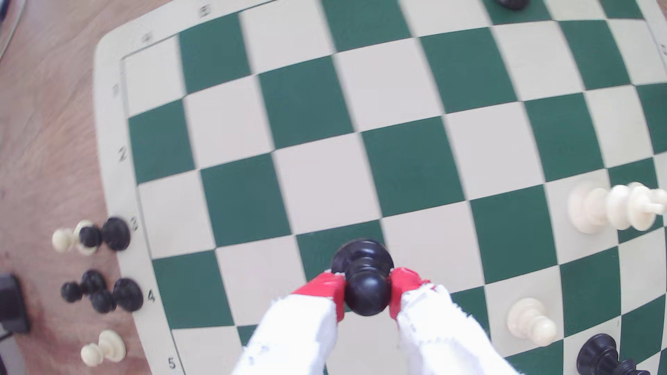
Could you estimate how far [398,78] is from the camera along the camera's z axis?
0.177 m

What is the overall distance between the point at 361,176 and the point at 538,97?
8.8cm

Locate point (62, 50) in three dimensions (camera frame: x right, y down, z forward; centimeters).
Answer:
(-18.8, -9.6, 19.7)

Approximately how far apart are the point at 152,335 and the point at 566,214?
0.681 ft

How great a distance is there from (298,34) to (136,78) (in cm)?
8.9

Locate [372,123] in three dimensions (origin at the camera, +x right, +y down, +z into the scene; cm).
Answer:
(0.9, -3.1, 17.8)

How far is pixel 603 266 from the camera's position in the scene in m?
0.168

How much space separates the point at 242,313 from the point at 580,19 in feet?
0.719

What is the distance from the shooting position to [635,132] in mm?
166

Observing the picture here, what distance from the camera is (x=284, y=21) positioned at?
182 millimetres

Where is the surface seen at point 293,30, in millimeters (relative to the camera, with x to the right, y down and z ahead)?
(-26, -76, 181)

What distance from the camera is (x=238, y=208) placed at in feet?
0.598

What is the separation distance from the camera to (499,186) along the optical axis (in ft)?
0.567

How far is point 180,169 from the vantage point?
185 millimetres

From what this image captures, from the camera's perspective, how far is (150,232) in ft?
0.611

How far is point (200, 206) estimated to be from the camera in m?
0.184

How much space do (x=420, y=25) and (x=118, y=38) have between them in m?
0.163

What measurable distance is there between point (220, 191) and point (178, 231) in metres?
0.029
